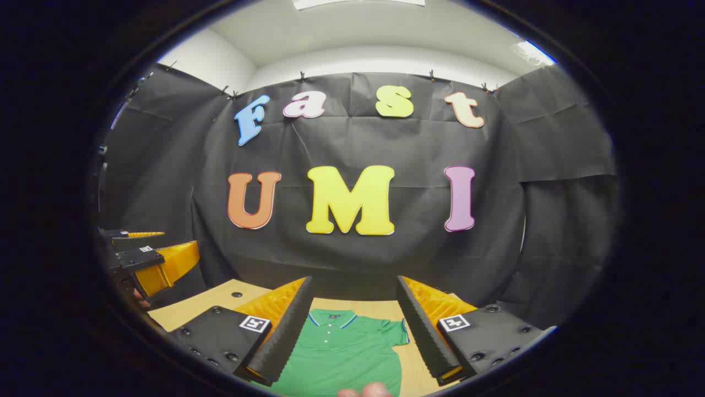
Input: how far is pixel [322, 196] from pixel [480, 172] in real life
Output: Best guess: 72 centimeters.
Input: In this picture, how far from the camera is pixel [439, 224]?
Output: Roughly 65 centimeters from the viewpoint.
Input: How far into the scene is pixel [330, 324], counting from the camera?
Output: 47 centimeters from the camera.
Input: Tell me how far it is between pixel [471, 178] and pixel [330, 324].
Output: I get 86 centimeters.
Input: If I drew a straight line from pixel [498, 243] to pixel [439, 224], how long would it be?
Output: ~37 centimeters
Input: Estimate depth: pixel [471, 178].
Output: Close to 65 centimeters.
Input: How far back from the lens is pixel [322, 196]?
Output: The camera is 71 centimeters from pixel [322, 196].
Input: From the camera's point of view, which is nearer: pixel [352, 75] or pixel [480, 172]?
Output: Pixel [480, 172] is nearer the lens.
